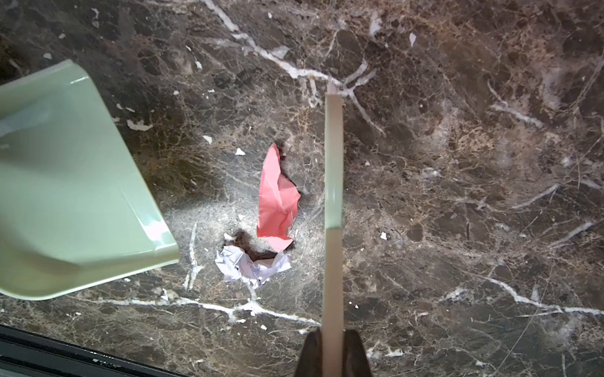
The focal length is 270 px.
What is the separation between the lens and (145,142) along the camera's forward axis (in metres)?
0.248

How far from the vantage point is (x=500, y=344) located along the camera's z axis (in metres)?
0.270

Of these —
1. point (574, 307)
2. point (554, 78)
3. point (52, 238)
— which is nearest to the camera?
point (554, 78)

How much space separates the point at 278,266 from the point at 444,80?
0.214 metres

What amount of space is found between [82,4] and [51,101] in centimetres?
8.3

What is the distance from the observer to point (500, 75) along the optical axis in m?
0.202

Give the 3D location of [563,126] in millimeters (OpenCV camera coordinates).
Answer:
(220, -49, 206)

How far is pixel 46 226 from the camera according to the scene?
22.6 cm

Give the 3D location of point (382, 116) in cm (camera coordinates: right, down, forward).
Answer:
(6.8, -5.6, 22.0)

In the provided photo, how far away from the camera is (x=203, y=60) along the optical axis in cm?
22.4

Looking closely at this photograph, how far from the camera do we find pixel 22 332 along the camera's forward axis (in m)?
0.323

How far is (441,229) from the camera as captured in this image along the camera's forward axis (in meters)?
0.242

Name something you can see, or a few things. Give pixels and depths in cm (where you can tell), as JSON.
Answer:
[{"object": "brush", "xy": [333, 192]}, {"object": "pink scrap", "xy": [276, 196], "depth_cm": 24.8}, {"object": "white scrap", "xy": [253, 265], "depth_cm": 27.0}]

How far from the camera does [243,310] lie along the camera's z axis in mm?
288

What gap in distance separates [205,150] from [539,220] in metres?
0.309

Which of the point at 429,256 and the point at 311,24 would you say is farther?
the point at 429,256

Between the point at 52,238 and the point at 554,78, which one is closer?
the point at 554,78

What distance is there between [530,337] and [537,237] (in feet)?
0.369
